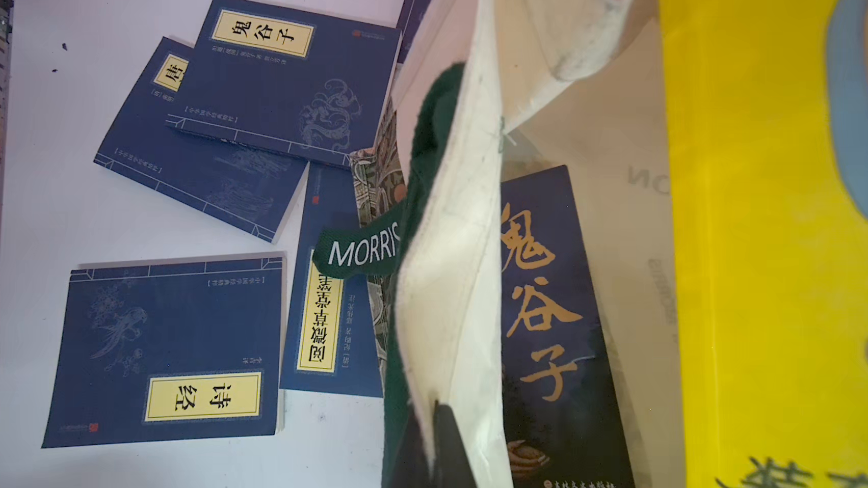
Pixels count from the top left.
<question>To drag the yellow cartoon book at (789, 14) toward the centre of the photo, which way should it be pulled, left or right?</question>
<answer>left</answer>
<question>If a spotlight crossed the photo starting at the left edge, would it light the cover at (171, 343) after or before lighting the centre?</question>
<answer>before</answer>
